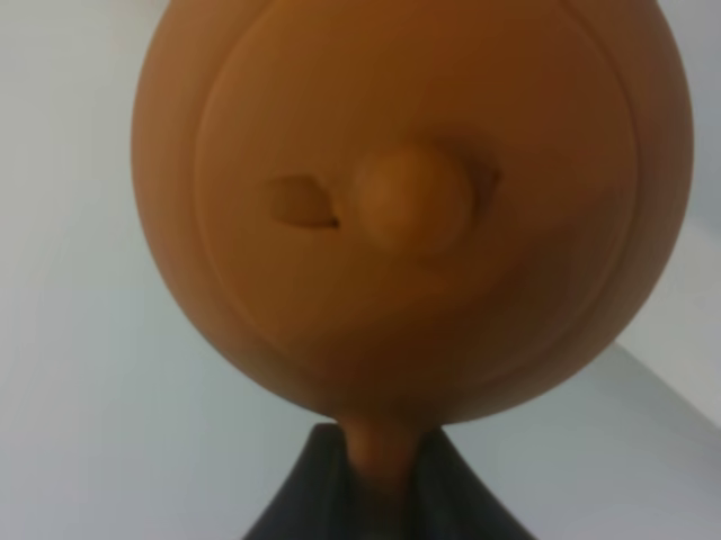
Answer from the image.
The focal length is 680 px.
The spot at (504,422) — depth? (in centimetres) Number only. 33.0
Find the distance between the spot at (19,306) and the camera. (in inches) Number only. 13.5
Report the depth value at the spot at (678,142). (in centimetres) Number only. 9.8
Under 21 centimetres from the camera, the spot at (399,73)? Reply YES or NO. YES
